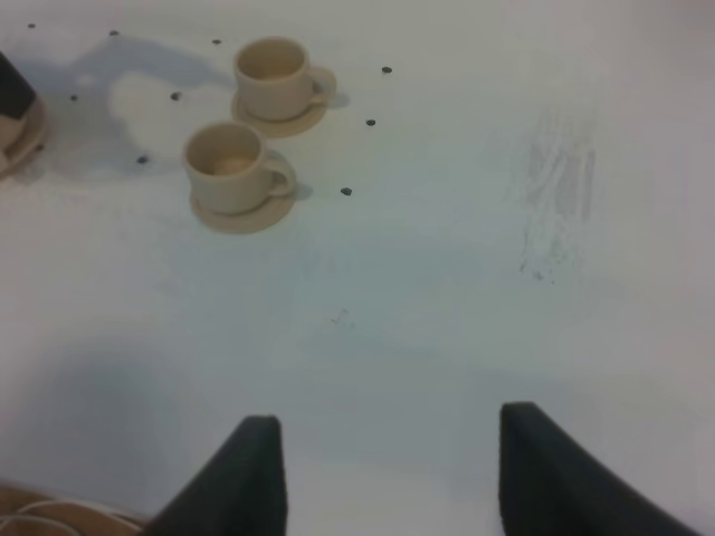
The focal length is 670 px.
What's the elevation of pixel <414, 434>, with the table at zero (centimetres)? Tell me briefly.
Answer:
It's 0.0 centimeters up.
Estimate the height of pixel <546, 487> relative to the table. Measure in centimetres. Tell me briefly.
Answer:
It's 25.1 centimeters up.
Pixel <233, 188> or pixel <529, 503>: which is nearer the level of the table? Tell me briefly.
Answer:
Pixel <233, 188> is lower.
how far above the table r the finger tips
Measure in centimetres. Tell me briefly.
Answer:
The drop is 23.8 centimeters.
